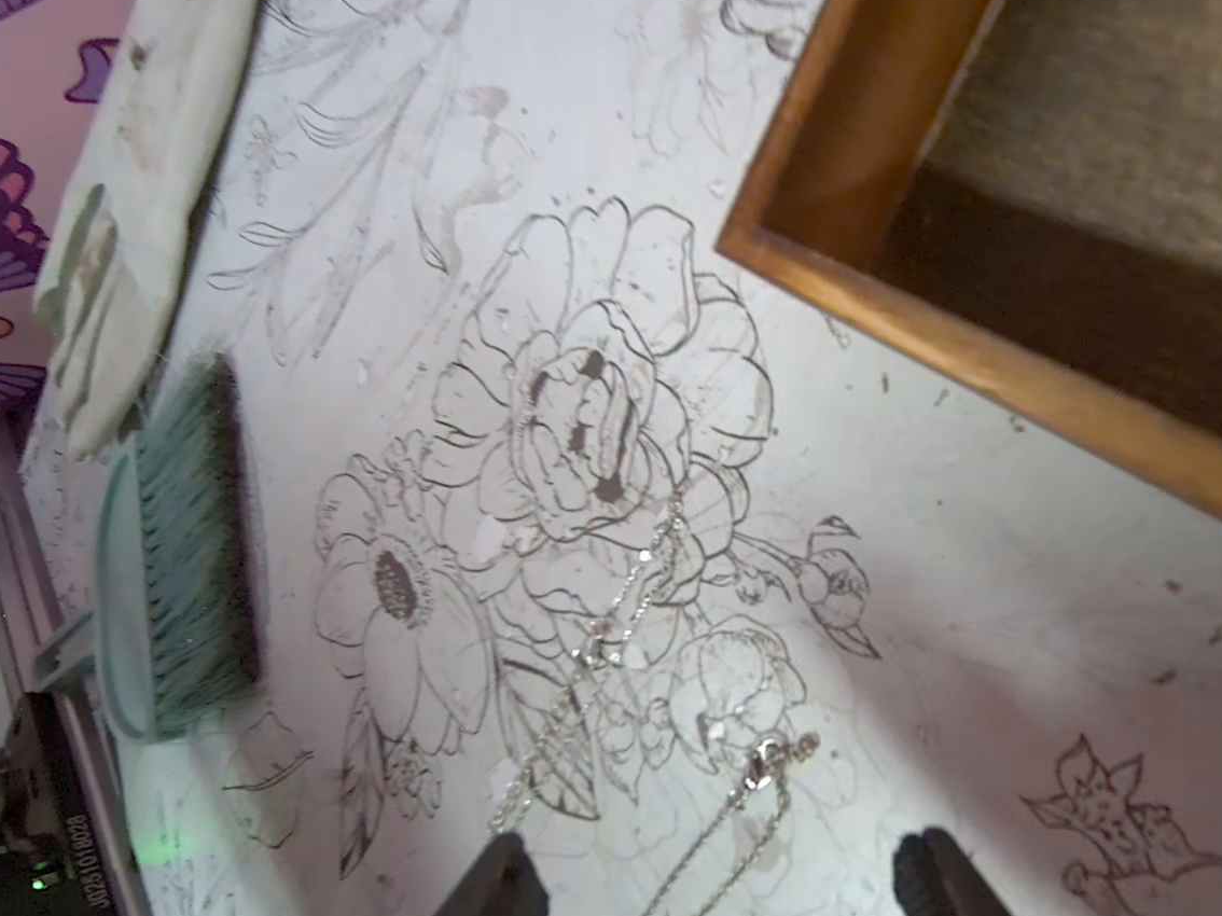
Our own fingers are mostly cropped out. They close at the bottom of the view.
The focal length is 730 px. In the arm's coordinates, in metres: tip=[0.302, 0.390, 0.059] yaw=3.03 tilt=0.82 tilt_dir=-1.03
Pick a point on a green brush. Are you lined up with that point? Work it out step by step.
Green brush: pixel (192, 543)
Spot straight below the gripper: (855, 797)
Error right in the image ≈ -0.253 m
Error up in the image ≈ 0.048 m
Image right, in the arm's axes = (cos(yaw), sin(yaw)) = (cos(3.03), sin(3.03)) = (-0.994, 0.111)
Image up, in the arm's axes = (-sin(yaw), cos(yaw)) = (-0.111, -0.994)
Move = error right · image right + error up · image up = -0.253 · (-0.994, 0.111) + 0.048 · (-0.111, -0.994) = (0.246, -0.076) m
Target = tip + move = (0.302, 0.390) + (0.246, -0.076) = (0.548, 0.314) m
Distance to move = √(0.246² + (-0.076)²) = 0.257 m
Lined up (within 0.02 m)? 0.257 ≥ 0.02, so no
